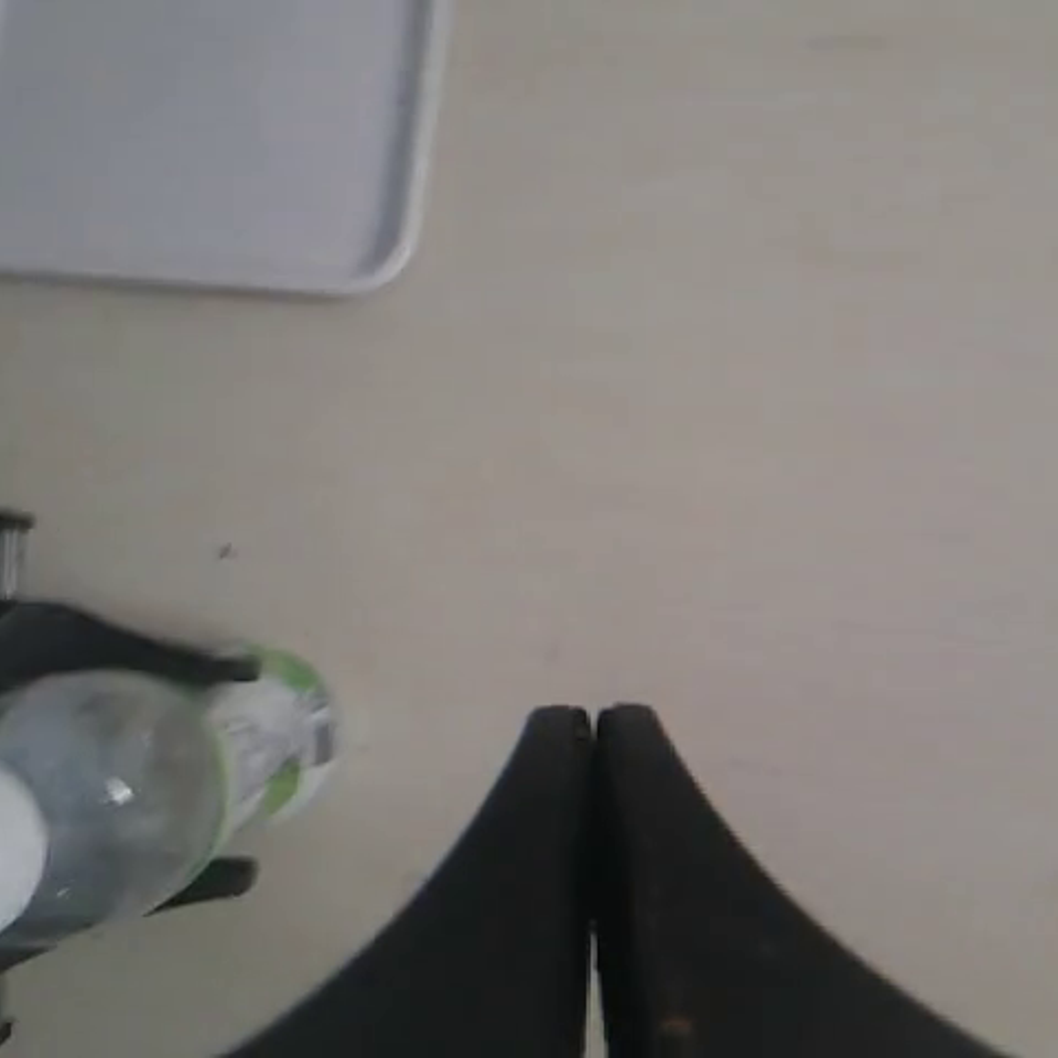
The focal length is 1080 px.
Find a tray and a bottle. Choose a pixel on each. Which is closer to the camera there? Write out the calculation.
Tray: at (157, 142), depth ≈ 51.5 cm
Bottle: at (73, 799), depth ≈ 25.2 cm
Compare the depths: 25.2 < 51.5
Answer: bottle
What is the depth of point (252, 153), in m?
0.502
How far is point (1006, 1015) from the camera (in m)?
0.367
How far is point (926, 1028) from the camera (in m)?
0.063
